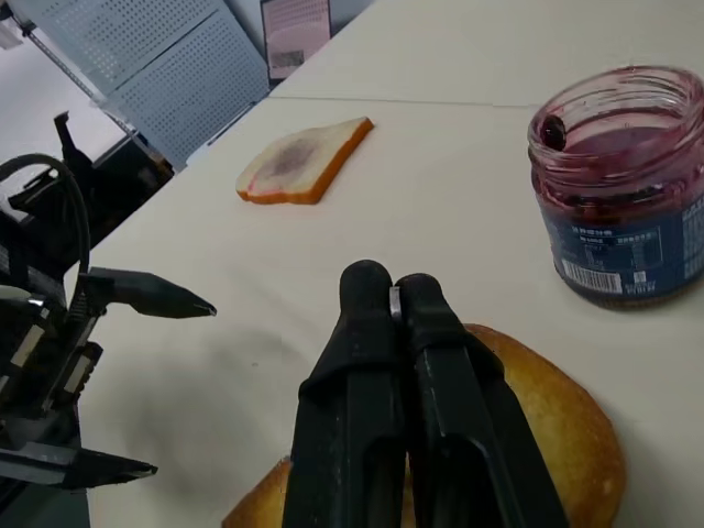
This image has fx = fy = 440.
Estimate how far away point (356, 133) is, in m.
0.393
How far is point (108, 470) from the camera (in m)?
0.187
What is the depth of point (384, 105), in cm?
42.5
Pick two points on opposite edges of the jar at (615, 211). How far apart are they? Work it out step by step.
True size ≈ 8.6 cm
Edges: (615, 69), (615, 300)
Apparent size = 300 - 69 = 231 px
